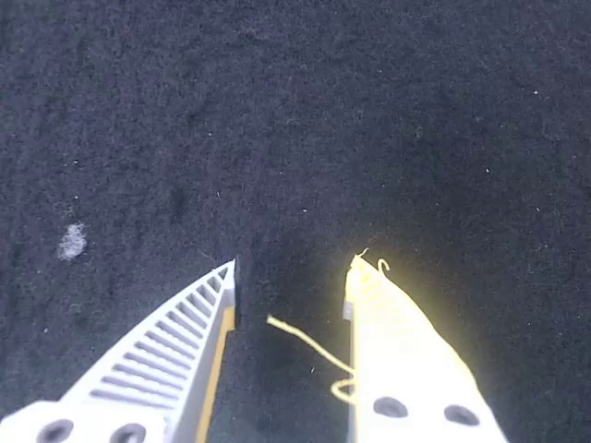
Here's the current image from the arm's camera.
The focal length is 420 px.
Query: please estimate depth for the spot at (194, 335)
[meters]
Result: 0.101 meters.
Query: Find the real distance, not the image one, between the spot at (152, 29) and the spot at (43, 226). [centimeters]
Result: Best guess: 9.1 centimeters.
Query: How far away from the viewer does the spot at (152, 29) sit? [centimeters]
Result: 17.5 centimeters, roughly.
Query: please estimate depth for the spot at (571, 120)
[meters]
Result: Around 0.190 meters.
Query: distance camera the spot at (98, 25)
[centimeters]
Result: It's roughly 17.3 centimeters from the lens.
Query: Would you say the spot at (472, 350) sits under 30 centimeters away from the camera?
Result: Yes
